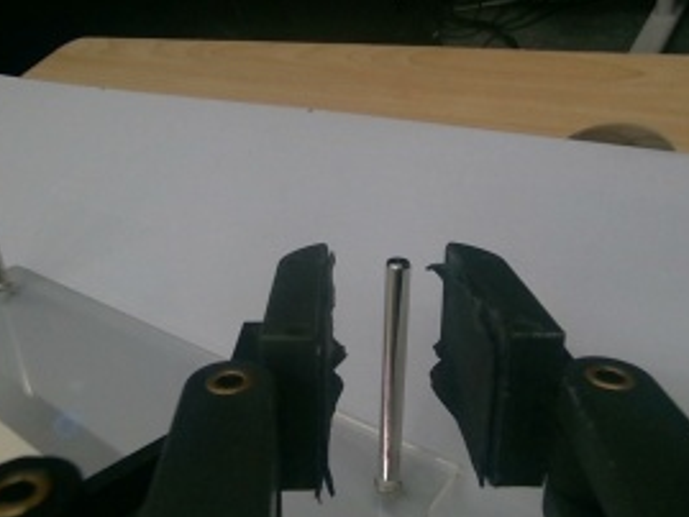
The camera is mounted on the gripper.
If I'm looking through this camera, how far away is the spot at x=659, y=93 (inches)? ~10.7 inches
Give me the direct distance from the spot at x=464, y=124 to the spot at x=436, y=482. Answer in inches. ~7.8 inches
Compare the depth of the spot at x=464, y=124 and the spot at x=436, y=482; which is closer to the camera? the spot at x=436, y=482
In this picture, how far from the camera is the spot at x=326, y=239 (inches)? ~9.4 inches
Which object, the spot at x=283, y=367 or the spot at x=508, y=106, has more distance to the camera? the spot at x=508, y=106
